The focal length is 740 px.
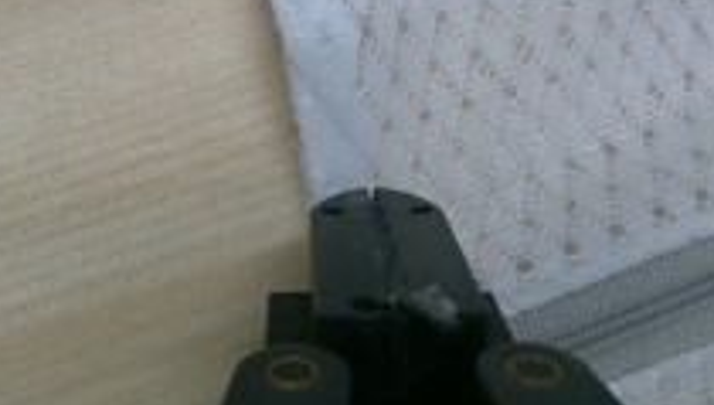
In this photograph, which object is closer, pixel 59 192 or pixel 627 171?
pixel 59 192

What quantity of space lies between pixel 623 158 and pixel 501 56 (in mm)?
27

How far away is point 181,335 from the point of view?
0.109 metres

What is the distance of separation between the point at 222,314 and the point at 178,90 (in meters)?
0.035

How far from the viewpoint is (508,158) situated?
0.123 meters

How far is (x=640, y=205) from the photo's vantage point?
0.126m

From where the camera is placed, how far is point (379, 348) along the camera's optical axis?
0.249ft

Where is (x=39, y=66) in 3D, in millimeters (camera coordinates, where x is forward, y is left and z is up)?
(107, 48, 20)

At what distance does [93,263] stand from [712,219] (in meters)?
0.103

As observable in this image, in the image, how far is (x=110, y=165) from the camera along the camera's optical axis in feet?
0.356

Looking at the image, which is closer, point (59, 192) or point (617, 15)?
point (59, 192)

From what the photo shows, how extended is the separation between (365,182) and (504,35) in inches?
1.38

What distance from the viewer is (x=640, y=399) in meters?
0.110

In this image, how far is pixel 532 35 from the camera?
127 millimetres

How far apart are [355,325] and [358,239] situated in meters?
0.013

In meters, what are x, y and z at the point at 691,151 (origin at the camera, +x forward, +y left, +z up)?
(0.131, -0.058, 0.009)

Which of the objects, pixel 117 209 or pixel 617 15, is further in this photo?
pixel 617 15

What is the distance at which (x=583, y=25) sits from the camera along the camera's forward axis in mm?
130

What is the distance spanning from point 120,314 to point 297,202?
3.2 cm

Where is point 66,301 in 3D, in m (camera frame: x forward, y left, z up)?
(0.105, 0.043, -0.014)

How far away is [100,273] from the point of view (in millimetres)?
107
